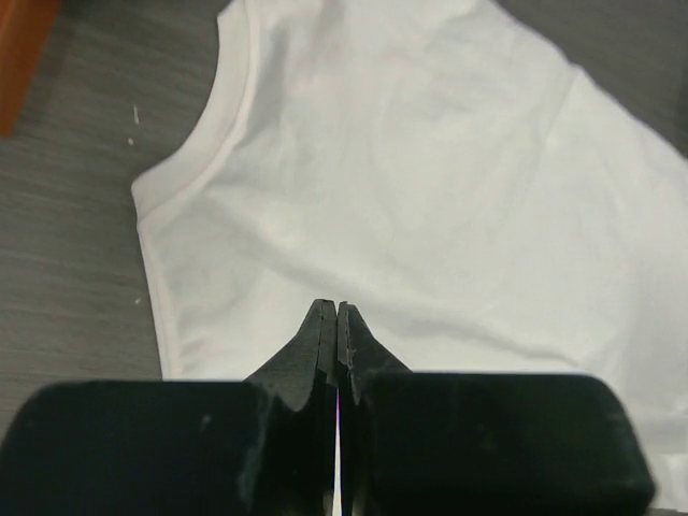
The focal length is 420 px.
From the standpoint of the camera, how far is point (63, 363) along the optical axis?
0.828ft

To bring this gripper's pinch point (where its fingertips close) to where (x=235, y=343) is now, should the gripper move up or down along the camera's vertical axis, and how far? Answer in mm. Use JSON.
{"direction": "down", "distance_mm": 39}

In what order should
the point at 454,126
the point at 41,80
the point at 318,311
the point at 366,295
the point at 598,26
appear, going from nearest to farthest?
1. the point at 318,311
2. the point at 41,80
3. the point at 366,295
4. the point at 454,126
5. the point at 598,26

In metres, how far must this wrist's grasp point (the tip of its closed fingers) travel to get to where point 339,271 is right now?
0.169

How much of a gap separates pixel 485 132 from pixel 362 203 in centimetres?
13.6

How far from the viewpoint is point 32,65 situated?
244 mm

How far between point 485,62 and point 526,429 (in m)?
0.401

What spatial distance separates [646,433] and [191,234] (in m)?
0.500

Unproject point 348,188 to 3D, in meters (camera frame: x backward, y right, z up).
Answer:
(-0.321, 0.003, 0.054)

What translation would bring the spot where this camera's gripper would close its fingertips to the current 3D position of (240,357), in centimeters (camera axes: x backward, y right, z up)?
(-14.2, -6.9, -4.9)

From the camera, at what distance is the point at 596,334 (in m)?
0.419

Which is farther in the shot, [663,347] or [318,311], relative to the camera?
[663,347]

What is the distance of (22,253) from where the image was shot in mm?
245

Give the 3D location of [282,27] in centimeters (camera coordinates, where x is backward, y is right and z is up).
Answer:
(-30.3, -4.5, 16.8)

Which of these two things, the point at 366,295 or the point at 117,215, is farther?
the point at 366,295

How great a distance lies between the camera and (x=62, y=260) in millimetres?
253

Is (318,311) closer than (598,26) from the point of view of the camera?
Yes

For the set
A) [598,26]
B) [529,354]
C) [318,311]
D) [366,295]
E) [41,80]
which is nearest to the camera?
[318,311]

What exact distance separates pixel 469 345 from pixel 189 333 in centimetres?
22.6

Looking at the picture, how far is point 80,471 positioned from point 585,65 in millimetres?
510

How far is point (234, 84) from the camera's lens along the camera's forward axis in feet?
0.953

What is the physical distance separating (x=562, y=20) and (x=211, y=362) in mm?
443

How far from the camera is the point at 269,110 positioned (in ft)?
0.982

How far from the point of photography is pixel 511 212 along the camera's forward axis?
379 mm

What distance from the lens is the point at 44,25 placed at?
243 mm

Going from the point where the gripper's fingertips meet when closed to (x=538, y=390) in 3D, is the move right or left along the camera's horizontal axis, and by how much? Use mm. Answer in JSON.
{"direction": "right", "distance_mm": 19}

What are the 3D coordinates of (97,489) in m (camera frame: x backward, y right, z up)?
(-0.029, -0.017, -0.016)
